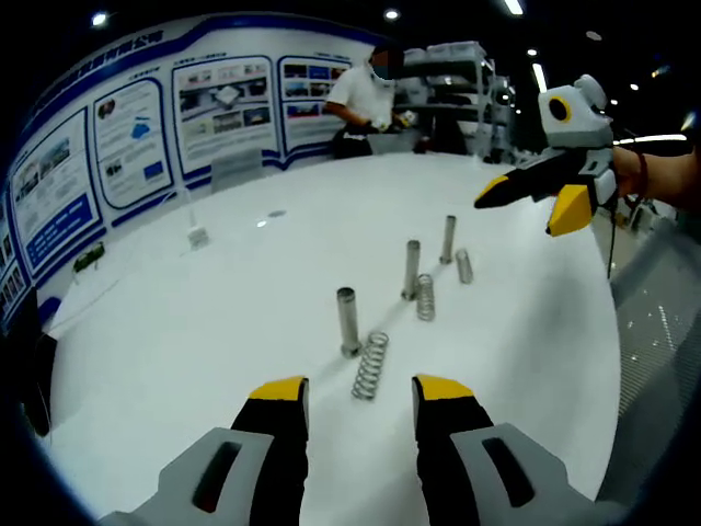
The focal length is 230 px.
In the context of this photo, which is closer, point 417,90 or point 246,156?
point 246,156

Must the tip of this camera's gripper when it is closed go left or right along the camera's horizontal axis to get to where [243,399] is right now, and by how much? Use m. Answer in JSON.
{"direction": "left", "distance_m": 0.085}

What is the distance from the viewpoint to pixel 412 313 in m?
0.201

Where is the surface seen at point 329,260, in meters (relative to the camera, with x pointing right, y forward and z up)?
(-0.033, 0.287, 0.011)

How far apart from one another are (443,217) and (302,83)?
2.375 metres

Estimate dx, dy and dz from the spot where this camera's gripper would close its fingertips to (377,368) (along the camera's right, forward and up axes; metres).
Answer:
(0.012, 0.040, -0.013)

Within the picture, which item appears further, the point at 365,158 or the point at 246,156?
the point at 246,156

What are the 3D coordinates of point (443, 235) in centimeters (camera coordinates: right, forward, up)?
(13.1, 33.1, 5.1)

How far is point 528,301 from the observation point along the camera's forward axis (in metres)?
0.195

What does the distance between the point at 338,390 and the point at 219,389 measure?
0.309ft

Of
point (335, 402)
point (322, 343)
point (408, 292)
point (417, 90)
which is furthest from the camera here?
point (417, 90)

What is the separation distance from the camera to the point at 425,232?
338mm

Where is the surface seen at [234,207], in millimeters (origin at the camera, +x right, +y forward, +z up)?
(-328, 554, 166)

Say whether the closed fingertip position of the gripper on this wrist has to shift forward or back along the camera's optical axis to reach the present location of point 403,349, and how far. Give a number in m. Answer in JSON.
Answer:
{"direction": "forward", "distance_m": 0.055}

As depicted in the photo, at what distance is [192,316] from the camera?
0.682 feet

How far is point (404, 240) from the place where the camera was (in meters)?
0.322

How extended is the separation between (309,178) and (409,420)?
809mm

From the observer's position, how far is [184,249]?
359 millimetres

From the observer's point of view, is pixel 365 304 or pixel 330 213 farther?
pixel 330 213

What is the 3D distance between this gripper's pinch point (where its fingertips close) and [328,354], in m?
0.061

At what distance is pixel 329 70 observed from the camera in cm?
186.2

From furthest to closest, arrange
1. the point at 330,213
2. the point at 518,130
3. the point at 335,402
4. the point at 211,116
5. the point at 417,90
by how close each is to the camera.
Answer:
the point at 518,130 → the point at 417,90 → the point at 211,116 → the point at 330,213 → the point at 335,402

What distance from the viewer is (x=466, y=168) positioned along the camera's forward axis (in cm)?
91.9

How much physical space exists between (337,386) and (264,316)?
0.341 feet

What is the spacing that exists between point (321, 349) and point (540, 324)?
8.09 inches

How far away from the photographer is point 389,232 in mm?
343

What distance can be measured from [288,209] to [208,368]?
0.383 metres
